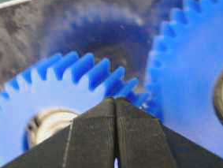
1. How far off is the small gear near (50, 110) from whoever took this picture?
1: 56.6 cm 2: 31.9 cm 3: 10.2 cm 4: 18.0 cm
4
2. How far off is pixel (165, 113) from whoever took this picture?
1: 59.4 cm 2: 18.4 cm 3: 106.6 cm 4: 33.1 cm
2
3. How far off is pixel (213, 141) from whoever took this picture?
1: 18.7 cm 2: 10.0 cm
1
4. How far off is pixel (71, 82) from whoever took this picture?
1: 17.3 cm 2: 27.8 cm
1
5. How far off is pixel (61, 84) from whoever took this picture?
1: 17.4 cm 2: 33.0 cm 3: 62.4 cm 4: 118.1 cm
1
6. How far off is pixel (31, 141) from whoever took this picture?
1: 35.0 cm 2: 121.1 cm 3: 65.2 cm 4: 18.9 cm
4
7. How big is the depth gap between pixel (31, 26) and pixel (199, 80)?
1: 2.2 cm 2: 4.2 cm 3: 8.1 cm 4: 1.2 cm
2
